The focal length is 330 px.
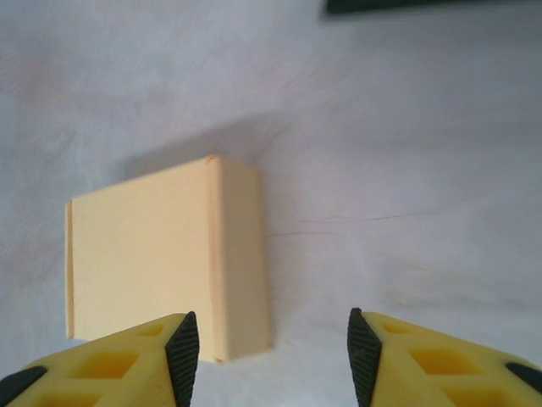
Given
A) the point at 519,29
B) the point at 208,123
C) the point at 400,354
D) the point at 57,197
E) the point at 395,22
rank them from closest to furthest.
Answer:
the point at 400,354 < the point at 519,29 < the point at 395,22 < the point at 208,123 < the point at 57,197

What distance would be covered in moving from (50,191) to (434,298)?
1.244 ft

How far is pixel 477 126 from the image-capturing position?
0.140 m

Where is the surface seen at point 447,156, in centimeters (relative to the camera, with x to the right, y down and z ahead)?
(8.0, -2.1, 14.6)

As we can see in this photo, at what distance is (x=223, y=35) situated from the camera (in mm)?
226

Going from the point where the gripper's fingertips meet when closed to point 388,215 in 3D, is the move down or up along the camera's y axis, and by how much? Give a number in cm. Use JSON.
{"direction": "up", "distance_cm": 3.0}

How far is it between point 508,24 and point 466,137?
0.157ft

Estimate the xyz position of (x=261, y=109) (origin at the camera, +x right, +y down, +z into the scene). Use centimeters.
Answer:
(-0.4, -5.8, 20.5)

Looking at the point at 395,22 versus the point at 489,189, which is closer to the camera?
the point at 489,189

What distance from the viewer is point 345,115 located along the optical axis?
0.174 metres

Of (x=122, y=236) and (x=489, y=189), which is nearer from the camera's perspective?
(x=489, y=189)

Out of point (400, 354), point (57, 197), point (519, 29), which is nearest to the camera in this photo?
point (400, 354)

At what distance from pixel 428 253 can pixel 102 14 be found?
352mm

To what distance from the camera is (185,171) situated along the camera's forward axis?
17.6 cm

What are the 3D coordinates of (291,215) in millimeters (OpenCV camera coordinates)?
(14, 6, 189)

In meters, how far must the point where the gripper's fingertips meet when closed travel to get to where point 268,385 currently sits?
0.120

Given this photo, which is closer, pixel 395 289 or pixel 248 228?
pixel 395 289

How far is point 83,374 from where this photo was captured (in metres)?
0.064

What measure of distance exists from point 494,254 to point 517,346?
0.117ft

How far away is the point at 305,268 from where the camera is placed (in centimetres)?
18.2

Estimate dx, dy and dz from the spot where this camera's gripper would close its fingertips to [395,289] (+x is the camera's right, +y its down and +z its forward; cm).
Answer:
(5.9, 0.5, 6.2)

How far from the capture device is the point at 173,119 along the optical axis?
0.250 m

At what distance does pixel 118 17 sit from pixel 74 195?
173 millimetres

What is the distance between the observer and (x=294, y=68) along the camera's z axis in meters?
0.193

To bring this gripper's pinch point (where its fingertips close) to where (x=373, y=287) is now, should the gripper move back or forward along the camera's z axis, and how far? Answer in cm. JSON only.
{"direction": "forward", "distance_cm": 6.8}

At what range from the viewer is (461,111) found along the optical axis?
144 millimetres

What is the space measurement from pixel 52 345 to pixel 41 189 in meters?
0.168
